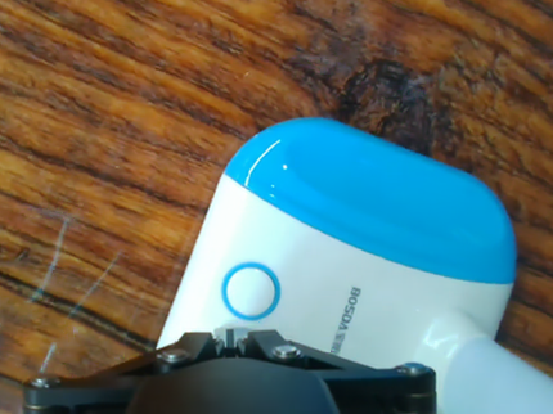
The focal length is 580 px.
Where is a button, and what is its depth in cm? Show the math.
Location: (251, 291)
Opposite edges: (251, 262), (251, 319)
Span in pixels = 319 − 262 = 57 px
Real span ≈ 2.5 cm
Distance = focal length × real span / span in pixels = 580 × 2.5 / 57 = 25.4 cm
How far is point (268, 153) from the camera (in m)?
0.267
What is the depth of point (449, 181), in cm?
28.1
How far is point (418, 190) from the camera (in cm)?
27.5
